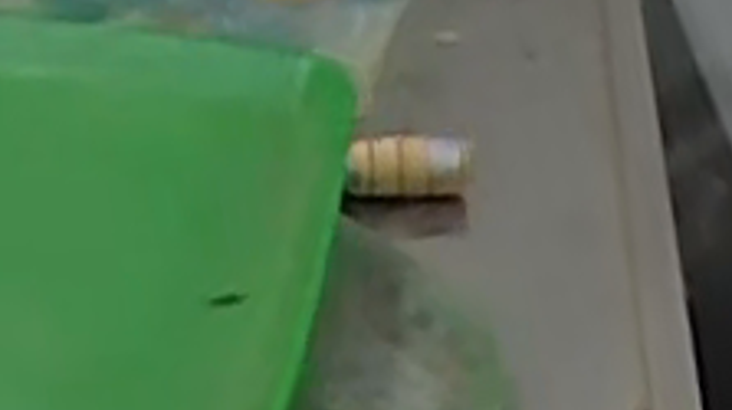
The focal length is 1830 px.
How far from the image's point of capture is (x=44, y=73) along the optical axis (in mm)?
686

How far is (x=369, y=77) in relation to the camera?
86.6cm

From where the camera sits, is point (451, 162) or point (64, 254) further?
point (451, 162)

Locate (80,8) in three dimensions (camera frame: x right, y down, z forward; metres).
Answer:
(-0.124, -0.085, 0.790)

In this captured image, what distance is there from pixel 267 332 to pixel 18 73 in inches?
6.48

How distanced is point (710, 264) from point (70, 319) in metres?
0.699

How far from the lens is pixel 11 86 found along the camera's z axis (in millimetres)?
684

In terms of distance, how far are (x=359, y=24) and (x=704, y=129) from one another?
36.5 cm

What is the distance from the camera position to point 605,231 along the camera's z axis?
34.17 inches

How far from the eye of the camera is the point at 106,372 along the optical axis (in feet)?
1.866

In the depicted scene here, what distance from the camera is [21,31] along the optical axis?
705mm

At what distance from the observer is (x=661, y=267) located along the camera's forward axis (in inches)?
34.25

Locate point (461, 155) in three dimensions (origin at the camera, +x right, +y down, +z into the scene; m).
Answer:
(0.042, -0.022, 0.820)

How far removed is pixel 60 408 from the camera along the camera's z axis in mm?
548

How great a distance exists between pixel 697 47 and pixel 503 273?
329 mm

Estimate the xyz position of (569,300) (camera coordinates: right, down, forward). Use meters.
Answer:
(0.094, 0.044, 0.852)

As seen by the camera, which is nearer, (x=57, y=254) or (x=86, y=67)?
(x=57, y=254)

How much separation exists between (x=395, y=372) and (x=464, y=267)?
194 mm

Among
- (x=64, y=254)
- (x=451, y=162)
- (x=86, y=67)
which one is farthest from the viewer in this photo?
(x=451, y=162)

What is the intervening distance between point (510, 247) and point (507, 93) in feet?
0.384

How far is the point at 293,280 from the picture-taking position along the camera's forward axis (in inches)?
24.39

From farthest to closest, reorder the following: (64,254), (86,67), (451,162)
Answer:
(451,162)
(86,67)
(64,254)
